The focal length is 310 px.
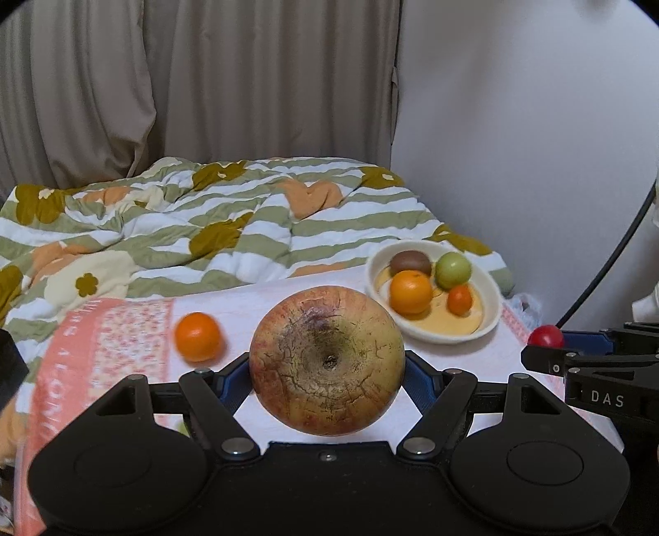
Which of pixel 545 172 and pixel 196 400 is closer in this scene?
pixel 196 400

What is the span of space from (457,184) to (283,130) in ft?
2.711

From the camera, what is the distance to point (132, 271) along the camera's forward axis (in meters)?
0.662

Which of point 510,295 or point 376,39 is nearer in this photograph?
point 510,295

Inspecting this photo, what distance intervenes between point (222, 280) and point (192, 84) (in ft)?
3.236

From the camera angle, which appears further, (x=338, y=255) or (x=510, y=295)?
(x=510, y=295)

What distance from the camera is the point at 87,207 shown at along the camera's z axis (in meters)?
0.766

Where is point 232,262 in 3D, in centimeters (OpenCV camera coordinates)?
(-21.1, -5.6, 65.9)

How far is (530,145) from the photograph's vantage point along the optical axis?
0.673 meters

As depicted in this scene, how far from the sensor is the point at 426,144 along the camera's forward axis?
1.125 meters

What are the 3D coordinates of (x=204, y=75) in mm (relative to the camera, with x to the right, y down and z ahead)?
(-528, -908, 1008)

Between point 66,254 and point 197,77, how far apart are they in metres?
0.892

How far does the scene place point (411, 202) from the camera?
99.0cm

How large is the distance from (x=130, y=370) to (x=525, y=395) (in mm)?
366

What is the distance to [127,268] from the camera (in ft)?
2.158

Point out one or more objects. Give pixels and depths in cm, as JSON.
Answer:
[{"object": "apple", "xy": [327, 360], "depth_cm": 11.9}]

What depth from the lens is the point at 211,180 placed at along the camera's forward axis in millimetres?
1059

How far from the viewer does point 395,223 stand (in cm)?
90.4
